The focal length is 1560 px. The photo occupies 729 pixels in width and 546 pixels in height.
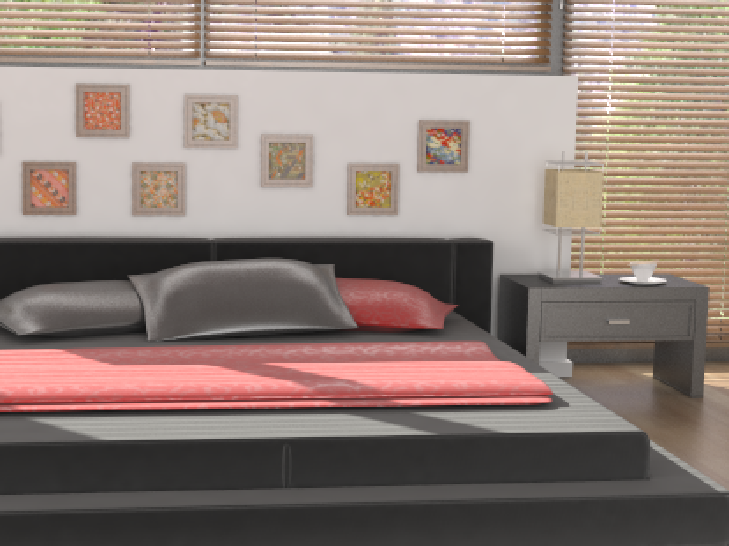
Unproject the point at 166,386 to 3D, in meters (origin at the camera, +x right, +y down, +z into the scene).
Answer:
(-0.53, 0.30, 4.12)

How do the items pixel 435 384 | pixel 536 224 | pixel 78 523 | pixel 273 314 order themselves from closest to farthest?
pixel 78 523, pixel 435 384, pixel 273 314, pixel 536 224

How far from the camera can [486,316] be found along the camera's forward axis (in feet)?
19.8

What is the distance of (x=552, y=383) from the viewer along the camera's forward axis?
4558mm

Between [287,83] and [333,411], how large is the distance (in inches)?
85.5

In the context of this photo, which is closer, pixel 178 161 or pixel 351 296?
pixel 351 296

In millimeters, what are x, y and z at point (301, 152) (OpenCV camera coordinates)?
(-241, -463, 6012)

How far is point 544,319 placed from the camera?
5811mm

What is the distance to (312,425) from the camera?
3930 mm

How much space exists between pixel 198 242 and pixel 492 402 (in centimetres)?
195

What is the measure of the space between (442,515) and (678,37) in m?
3.39

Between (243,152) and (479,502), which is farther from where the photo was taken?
(243,152)

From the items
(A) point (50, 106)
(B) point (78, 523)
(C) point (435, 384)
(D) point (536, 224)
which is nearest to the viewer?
(B) point (78, 523)

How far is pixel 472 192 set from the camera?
616cm

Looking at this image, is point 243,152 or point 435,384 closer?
point 435,384

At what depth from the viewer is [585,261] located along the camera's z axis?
658 centimetres

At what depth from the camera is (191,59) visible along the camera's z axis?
6.20m

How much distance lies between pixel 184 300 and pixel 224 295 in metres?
0.14

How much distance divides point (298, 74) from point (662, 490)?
8.77 feet

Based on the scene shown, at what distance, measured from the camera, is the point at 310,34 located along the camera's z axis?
20.7 feet

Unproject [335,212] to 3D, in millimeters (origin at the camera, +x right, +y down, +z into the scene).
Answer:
(-114, -235, 6068)

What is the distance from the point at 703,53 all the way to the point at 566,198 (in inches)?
43.6

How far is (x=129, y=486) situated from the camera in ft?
12.2
